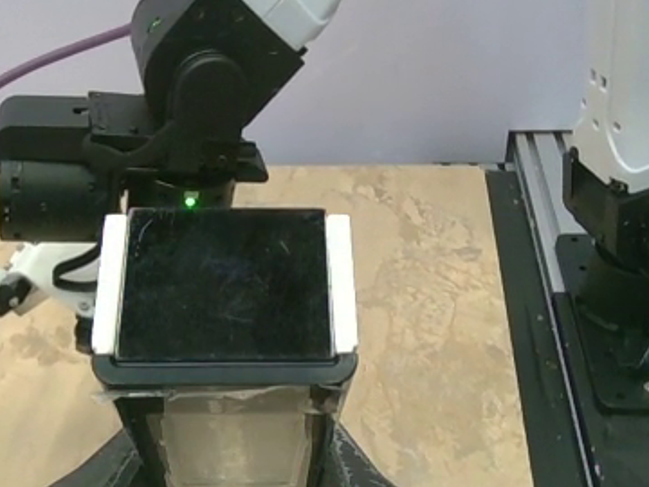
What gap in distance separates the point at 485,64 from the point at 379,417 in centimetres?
41.9

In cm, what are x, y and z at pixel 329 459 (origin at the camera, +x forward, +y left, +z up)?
(11.2, -0.1, -3.5)

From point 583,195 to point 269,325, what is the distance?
1.500 ft

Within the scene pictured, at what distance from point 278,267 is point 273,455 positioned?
3.4 centimetres

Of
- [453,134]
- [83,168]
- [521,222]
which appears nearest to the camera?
[83,168]

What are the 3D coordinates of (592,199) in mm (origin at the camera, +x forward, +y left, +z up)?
(486, -178, 28)

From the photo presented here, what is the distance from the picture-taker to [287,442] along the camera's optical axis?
0.096 metres

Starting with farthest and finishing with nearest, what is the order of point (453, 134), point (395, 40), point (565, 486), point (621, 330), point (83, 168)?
point (453, 134) → point (395, 40) → point (621, 330) → point (565, 486) → point (83, 168)

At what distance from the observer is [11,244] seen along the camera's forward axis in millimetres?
691

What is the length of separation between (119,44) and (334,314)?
755mm

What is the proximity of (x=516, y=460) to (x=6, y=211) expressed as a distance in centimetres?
35.1

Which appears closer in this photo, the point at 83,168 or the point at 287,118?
the point at 83,168

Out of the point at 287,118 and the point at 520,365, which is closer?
the point at 520,365

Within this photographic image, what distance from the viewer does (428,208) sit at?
709mm

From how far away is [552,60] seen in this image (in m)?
0.748

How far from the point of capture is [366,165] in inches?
30.75

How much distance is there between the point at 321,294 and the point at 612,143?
407mm

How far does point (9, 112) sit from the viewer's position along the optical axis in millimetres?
329

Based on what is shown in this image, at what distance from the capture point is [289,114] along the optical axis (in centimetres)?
80.3

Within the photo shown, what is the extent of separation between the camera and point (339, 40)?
75.1 centimetres

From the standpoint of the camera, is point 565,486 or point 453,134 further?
point 453,134

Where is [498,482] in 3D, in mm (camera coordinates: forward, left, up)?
(452, -114, -156)

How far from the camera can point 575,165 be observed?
494mm
